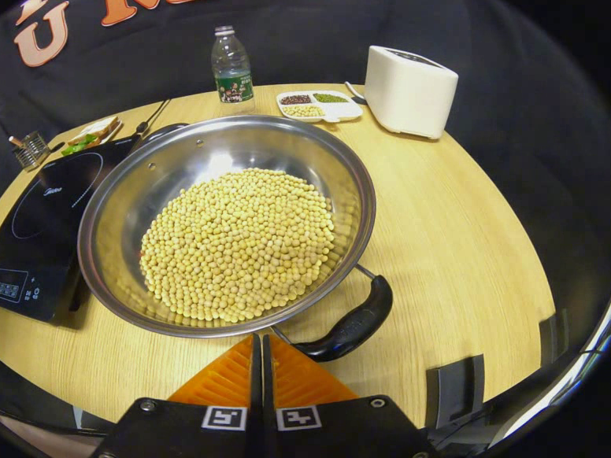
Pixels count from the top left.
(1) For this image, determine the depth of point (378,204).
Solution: ~28.4 cm
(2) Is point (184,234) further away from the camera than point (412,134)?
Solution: no
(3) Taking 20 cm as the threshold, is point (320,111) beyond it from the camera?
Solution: yes
